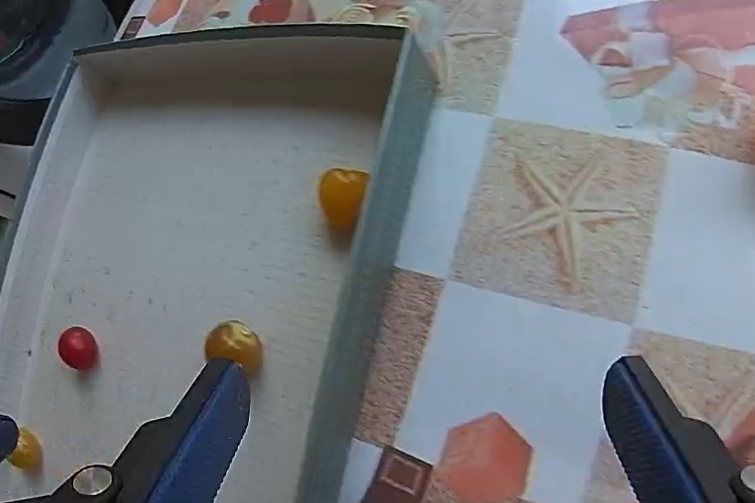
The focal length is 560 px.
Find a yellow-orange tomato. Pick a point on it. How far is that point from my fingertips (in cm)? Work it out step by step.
Where the fingertips would meet: pixel (428, 374), depth ≈ 12.9 cm
Yellow-orange tomato: pixel (344, 187), depth ≈ 19.8 cm
Forward = object depth - fingertip depth = 19.8 - 12.9 = 6.9 cm
Right of the fingertips ≈ -2.9 cm
Down from the fingertips ≈ -4.8 cm
Total distance = √(forward² + right² + down²) = √(6.9² + (-2.9)² + (-4.8)²) = 8.9 cm
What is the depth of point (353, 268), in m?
0.171
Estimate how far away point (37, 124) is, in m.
0.721
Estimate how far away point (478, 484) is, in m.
0.172
